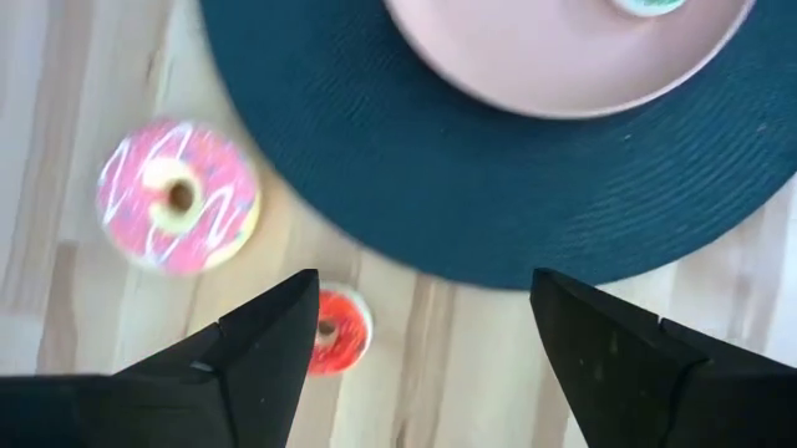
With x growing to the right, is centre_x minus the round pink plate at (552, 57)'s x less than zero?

yes

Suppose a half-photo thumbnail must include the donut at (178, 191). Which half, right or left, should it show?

left

